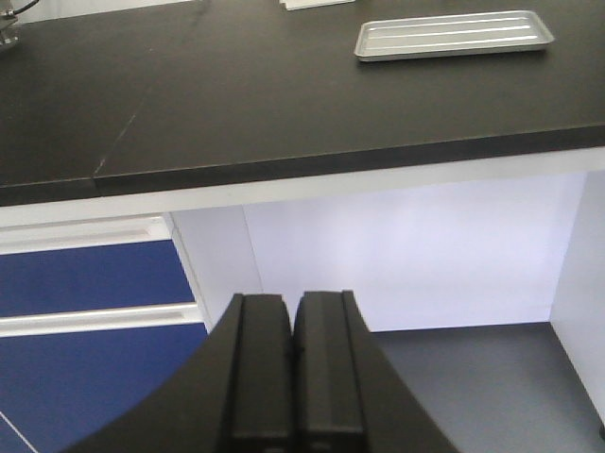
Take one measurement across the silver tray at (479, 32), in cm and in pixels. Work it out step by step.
Actual size ≈ 24.1 cm
Endpoints: (357, 42), (546, 28)
Size in the image = √((546 - 357)² + (42 - 28)²) = 190 px
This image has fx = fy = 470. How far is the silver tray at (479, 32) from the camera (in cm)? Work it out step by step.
Depth = focal length × actual size / size in the image = 470 × 24.1 / 190 = 59.6 cm
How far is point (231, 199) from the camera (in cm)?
48.6
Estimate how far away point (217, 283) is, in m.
0.688
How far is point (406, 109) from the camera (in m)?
0.491
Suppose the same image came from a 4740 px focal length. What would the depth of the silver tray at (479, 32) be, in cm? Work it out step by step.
Depth = focal length × actual size / size in the image = 4740 × 24.1 / 190 = 601.2 cm
